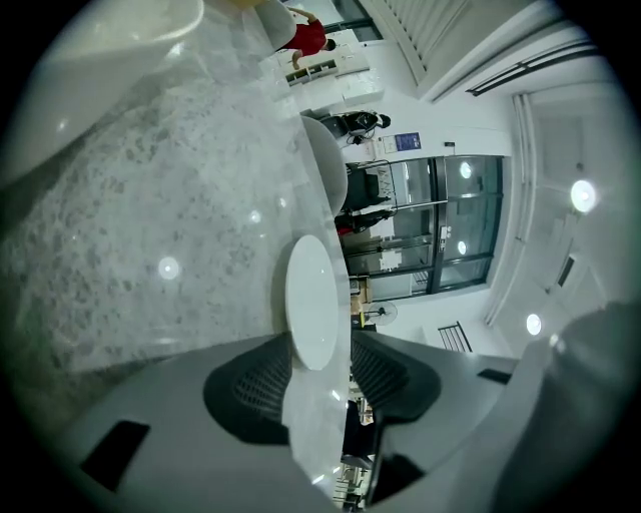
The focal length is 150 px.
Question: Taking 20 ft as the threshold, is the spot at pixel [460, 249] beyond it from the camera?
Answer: no

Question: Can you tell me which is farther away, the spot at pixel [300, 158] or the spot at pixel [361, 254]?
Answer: the spot at pixel [361, 254]

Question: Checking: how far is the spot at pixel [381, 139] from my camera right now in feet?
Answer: ~6.7 ft

